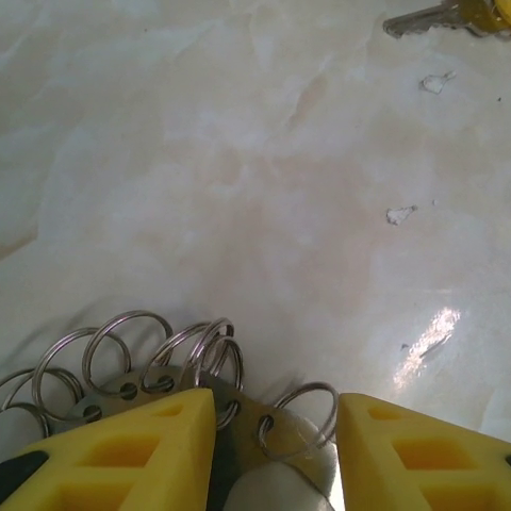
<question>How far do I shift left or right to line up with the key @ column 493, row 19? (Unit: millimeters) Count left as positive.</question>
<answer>-81</answer>
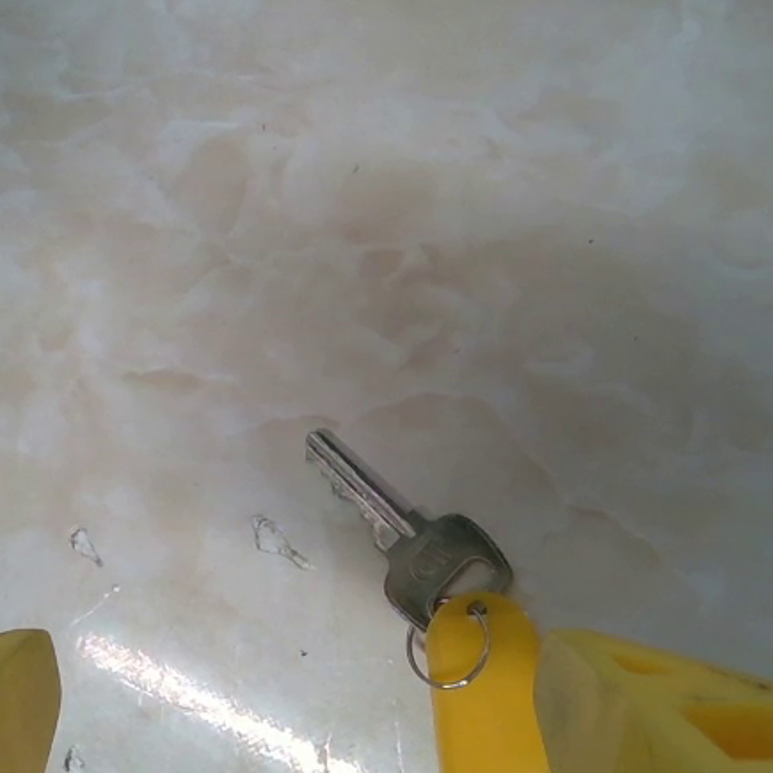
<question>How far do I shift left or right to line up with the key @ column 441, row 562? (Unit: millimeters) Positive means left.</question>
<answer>-30</answer>
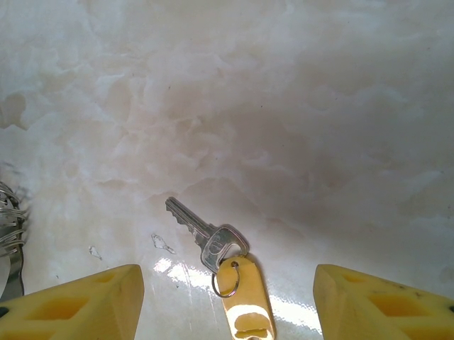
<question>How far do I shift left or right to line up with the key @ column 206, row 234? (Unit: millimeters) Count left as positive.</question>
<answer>12</answer>
